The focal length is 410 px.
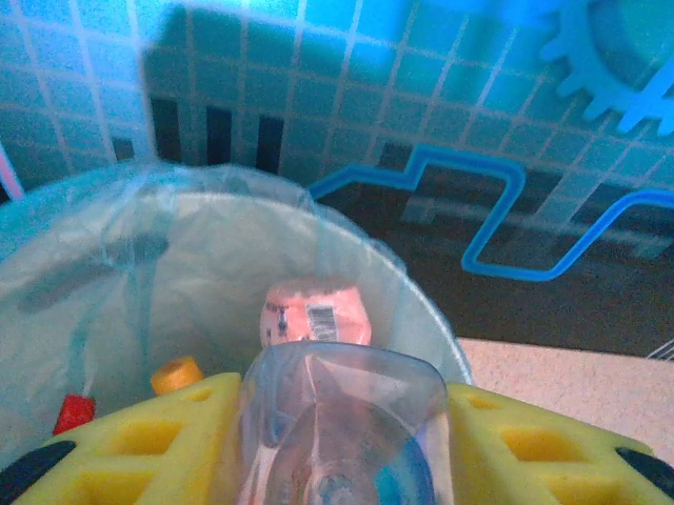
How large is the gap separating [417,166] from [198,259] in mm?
209

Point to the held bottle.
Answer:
[337, 390]

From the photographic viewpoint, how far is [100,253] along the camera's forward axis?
23.8 cm

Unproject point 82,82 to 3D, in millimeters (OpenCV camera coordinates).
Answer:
(-196, -130, 312)

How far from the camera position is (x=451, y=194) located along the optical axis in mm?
399

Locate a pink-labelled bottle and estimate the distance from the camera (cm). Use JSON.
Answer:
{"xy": [316, 314], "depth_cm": 23.4}

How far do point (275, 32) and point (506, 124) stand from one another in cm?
19.9

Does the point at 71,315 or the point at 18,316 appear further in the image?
the point at 71,315

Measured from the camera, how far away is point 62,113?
0.330m

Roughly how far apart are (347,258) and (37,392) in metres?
0.209

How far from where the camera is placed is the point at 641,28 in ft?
0.941

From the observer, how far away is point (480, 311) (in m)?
0.548

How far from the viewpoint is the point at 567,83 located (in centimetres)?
31.6

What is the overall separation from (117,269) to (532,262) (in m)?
0.425

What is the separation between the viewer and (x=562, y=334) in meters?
0.591

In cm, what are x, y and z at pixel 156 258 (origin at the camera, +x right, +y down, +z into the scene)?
(-12.0, 0.4, 27.2)

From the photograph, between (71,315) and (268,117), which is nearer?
(71,315)

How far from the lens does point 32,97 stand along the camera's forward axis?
1.050ft

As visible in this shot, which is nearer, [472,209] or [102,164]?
[102,164]
